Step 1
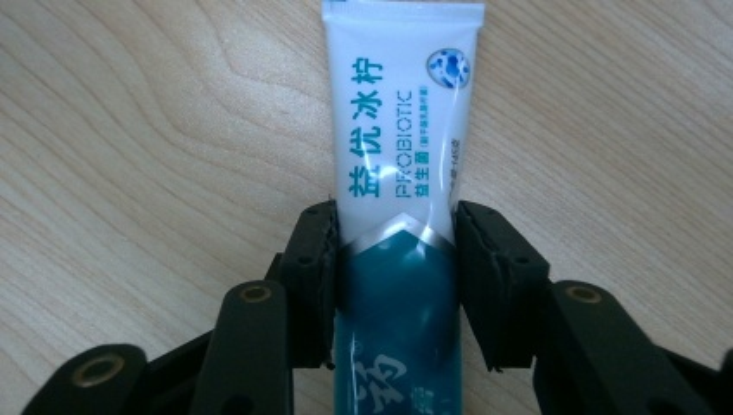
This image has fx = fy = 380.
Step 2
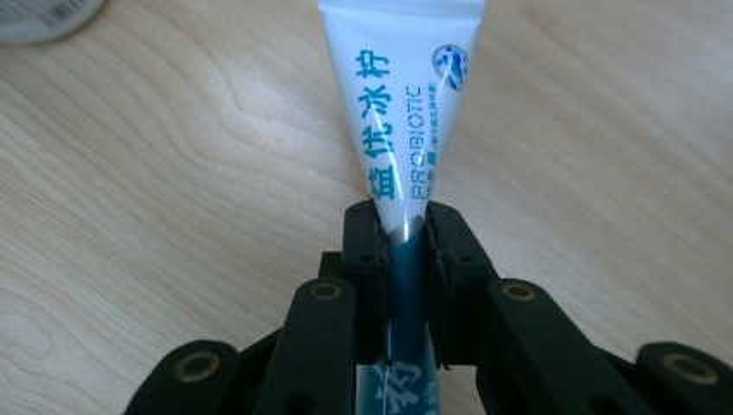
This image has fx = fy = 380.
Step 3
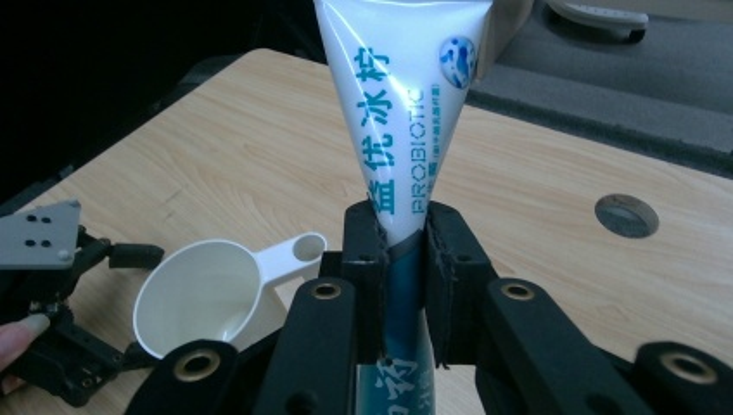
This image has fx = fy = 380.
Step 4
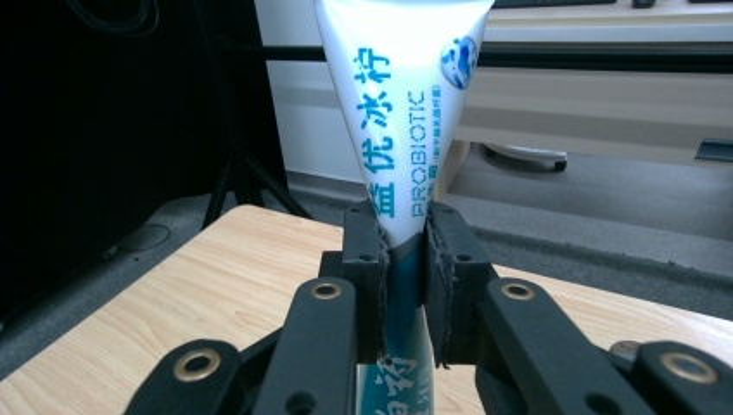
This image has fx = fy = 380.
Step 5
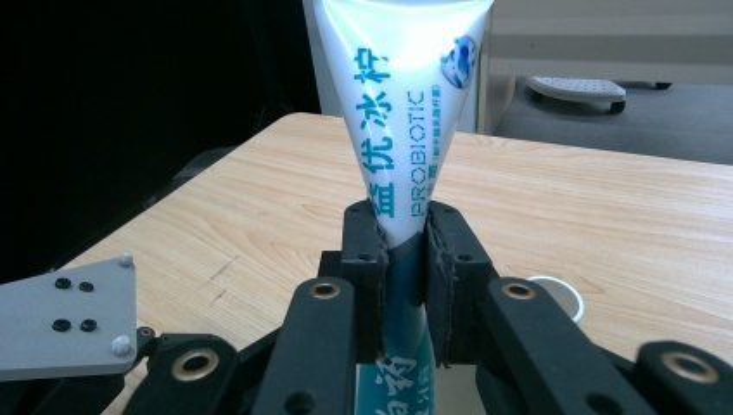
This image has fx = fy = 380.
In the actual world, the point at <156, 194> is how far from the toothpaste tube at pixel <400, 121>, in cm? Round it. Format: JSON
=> {"estimate_cm": 156}
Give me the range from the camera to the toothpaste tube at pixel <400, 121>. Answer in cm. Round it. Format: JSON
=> {"estimate_cm": 8}
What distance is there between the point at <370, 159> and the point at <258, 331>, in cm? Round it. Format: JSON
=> {"estimate_cm": 21}
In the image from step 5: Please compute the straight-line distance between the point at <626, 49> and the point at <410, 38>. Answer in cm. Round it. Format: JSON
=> {"estimate_cm": 133}
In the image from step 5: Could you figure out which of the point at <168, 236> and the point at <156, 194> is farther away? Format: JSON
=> {"estimate": "point at <156, 194>"}
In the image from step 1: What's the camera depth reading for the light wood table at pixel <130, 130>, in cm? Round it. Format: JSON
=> {"estimate_cm": 12}
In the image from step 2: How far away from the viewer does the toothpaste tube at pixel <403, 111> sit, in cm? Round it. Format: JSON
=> {"estimate_cm": 8}
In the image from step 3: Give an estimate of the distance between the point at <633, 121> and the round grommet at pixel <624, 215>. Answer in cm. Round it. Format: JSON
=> {"estimate_cm": 117}
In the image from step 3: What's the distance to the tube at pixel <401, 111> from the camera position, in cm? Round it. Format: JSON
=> {"estimate_cm": 8}
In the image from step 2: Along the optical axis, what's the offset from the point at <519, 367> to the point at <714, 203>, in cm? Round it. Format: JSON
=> {"estimate_cm": 10}
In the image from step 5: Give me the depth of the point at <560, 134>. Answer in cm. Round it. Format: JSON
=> {"estimate_cm": 154}
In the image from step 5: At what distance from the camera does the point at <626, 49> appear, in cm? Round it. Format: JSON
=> {"estimate_cm": 109}
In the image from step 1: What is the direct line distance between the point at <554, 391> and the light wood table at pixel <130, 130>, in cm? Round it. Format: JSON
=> {"estimate_cm": 13}
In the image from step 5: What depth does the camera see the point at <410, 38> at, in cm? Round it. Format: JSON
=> {"estimate_cm": 8}
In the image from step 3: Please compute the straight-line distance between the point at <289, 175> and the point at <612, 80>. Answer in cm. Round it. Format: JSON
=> {"estimate_cm": 148}
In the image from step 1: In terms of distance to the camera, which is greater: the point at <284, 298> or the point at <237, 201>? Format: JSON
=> {"estimate": "point at <237, 201>"}
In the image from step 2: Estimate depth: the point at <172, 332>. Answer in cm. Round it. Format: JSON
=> {"estimate_cm": 15}
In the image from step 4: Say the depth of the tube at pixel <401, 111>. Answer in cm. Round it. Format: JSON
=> {"estimate_cm": 8}
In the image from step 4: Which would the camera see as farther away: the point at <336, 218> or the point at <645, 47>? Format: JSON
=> {"estimate": "point at <336, 218>"}
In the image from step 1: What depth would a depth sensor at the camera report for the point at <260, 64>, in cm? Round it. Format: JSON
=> {"estimate_cm": 12}
